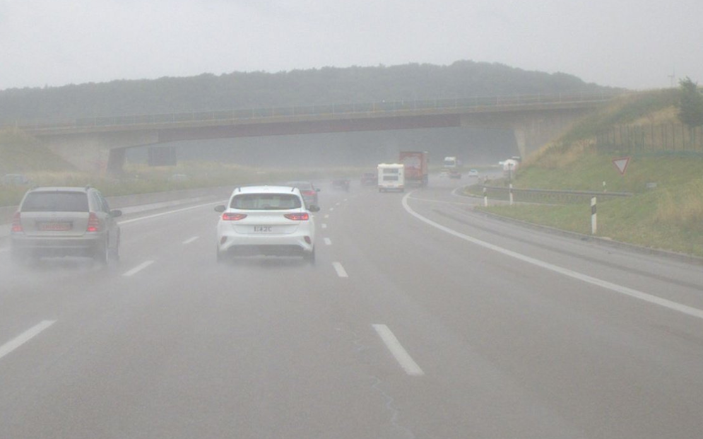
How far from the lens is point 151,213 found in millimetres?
35850

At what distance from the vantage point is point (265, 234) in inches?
1472

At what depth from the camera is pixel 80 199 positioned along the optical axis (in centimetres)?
3575

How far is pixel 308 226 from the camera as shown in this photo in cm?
3743

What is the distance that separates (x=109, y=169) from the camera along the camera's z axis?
35.9m

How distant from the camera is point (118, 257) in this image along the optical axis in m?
36.0

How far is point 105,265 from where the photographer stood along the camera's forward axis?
117 feet
